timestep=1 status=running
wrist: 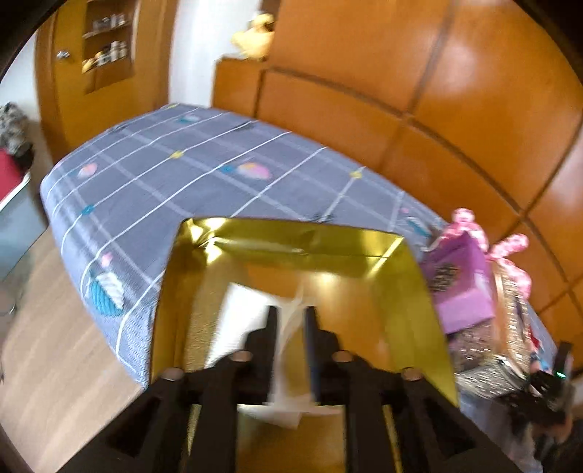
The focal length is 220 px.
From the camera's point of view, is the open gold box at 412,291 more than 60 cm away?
No.
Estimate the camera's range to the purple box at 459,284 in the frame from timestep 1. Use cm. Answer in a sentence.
Looking through the camera, the purple box at 459,284 in the frame from timestep 1 is about 20.0 cm away.
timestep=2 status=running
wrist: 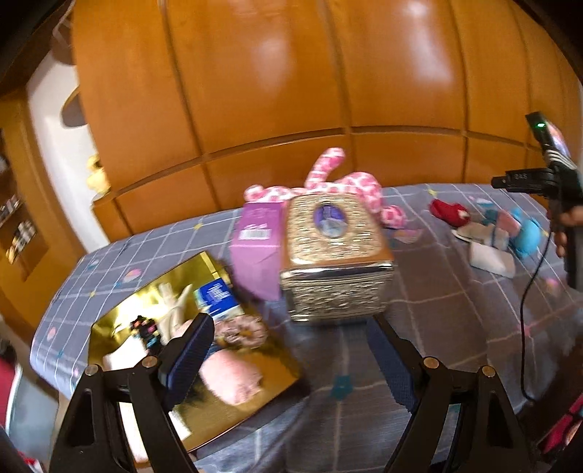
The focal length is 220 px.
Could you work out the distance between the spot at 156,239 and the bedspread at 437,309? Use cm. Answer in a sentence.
A string stretched from the spot at 156,239 to the bedspread at 437,309 would measure 67.5 cm.
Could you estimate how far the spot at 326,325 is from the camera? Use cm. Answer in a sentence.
From the viewpoint of this photo, the spot at 326,325 is 26.6 cm away.
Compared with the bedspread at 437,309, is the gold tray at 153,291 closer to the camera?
No.
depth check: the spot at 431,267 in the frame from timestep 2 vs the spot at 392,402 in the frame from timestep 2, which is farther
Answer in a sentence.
Of the pair the spot at 431,267 in the frame from timestep 2 and the spot at 392,402 in the frame from timestep 2, the one farther out is the spot at 431,267 in the frame from timestep 2.
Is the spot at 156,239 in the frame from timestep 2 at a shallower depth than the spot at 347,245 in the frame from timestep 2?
No.
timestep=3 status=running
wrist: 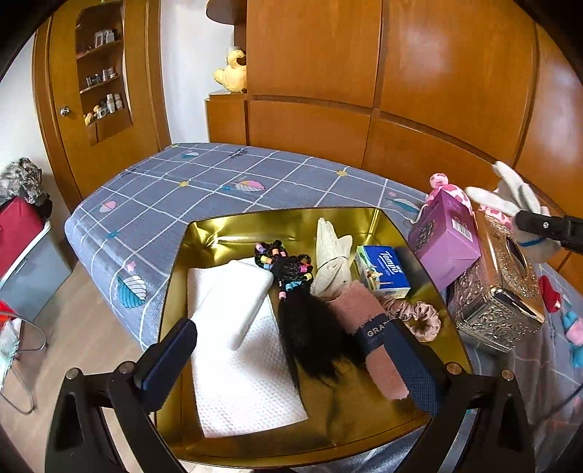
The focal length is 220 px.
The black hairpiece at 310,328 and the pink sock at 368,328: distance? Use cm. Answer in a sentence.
Taking depth into account, the black hairpiece at 310,328 and the pink sock at 368,328 are 5.4 cm apart.
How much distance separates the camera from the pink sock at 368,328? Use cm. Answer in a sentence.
The picture puts the pink sock at 368,328 at a depth of 18.8 cm.
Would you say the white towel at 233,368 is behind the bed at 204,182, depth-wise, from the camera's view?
No.
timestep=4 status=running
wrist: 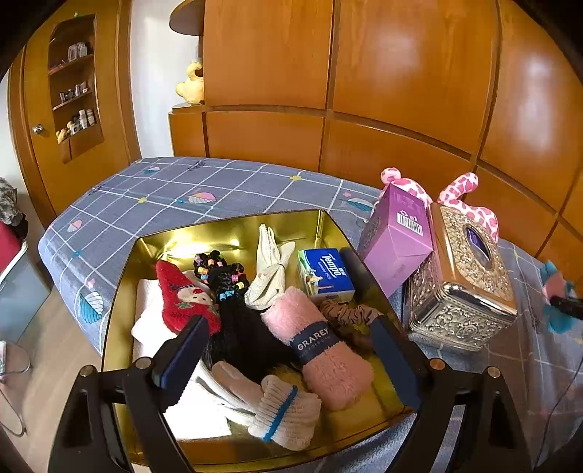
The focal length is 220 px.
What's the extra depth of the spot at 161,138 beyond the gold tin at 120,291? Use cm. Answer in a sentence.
Depth-wise, the spot at 161,138 exceeds the gold tin at 120,291 by 113.0 cm.
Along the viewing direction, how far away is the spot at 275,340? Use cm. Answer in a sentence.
The spot at 275,340 has a depth from the camera of 19.3 cm.
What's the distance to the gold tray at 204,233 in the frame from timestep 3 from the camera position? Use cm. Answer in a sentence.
The gold tray at 204,233 in the frame from timestep 3 has a depth from the camera of 30.1 cm.
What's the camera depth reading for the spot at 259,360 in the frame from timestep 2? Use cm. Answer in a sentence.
Seen from the camera, the spot at 259,360 in the frame from timestep 2 lies at a depth of 24.6 cm.
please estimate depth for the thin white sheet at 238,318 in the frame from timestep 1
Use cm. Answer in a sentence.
The thin white sheet at 238,318 in the frame from timestep 1 is at a depth of 20.8 cm.
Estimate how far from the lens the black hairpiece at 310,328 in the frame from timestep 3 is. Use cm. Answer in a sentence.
The camera sees the black hairpiece at 310,328 in the frame from timestep 3 at a depth of 19.5 cm.
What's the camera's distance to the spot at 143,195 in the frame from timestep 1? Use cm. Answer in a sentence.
The spot at 143,195 in the frame from timestep 1 appears at a camera distance of 29.4 cm.
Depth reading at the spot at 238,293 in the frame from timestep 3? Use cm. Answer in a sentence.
From where the picture was taken, the spot at 238,293 in the frame from timestep 3 is about 23.2 cm away.
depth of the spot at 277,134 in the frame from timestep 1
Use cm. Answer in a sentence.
The range from the camera to the spot at 277,134 in the frame from timestep 1 is 50.0 cm.
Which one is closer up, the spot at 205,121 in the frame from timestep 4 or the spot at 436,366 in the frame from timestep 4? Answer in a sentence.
For the spot at 205,121 in the frame from timestep 4 versus the spot at 436,366 in the frame from timestep 4, closer to the camera is the spot at 436,366 in the frame from timestep 4.
